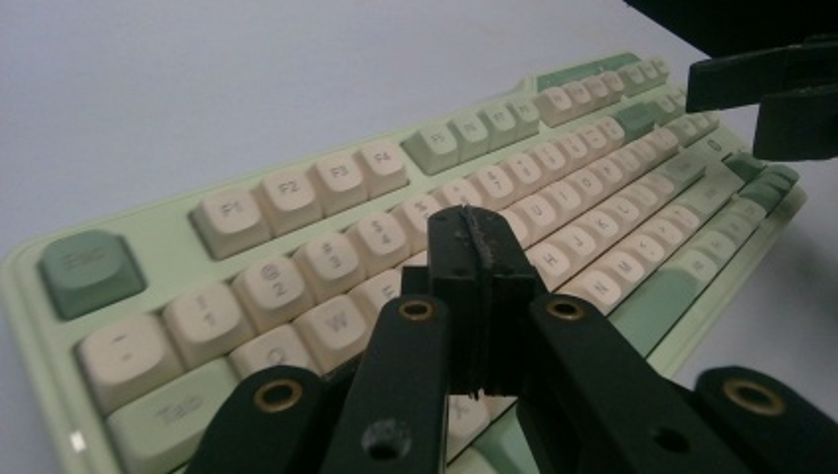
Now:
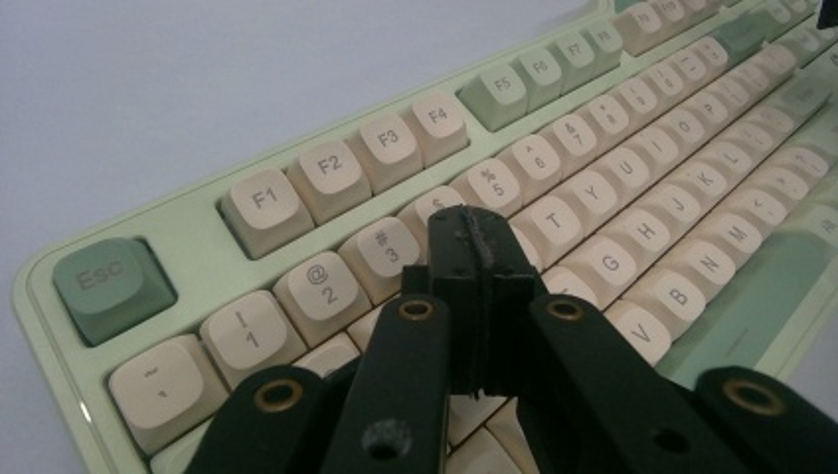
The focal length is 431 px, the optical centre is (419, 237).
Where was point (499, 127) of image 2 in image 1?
[434, 172]
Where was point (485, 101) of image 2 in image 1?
[423, 151]
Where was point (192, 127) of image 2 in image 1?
[170, 159]
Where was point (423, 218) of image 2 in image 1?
[364, 235]
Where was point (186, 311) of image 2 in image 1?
[153, 298]
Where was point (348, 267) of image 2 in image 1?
[298, 269]
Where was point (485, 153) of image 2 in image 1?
[421, 191]
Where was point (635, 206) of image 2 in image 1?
[544, 241]
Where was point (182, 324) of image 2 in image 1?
[149, 308]
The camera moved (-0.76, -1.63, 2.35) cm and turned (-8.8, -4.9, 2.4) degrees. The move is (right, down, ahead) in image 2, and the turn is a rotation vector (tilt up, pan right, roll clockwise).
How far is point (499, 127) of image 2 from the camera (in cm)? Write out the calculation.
In image 1: (434, 172)
Lens distortion: small
Corrected for the turn = (434, 172) rotated by (8.8, 4.9, -2.4) degrees = (468, 100)
Disparity in x = 468 - 499 = -31 px
Pixels from centre = 468 - 419 = 49 px
Depth = (focal length * move right - pixels from centre * move ahead) / disparity = (431 * (-0.76) - 49 * 2.35) / (-31) = (-327.56 - 115.15) / (-31) = -442.71 / (-31) = 14.3 cm
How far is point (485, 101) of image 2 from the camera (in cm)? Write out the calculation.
In image 1: (423, 151)
Lens distortion: small
Corrected for the turn = (423, 151) rotated by (8.8, 4.9, -2.4) degrees = (456, 78)
Disparity in x = 456 - 485 = -29 px
Pixels from centre = 456 - 419 = 37 px
Depth = (focal length * move right - pixels from centre * move ahead) / disparity = (431 * (-0.76) - 37 * 2.35) / (-29) = (-327.56 - 86.95) / (-29) = -414.51 / (-29) = 14.3 cm
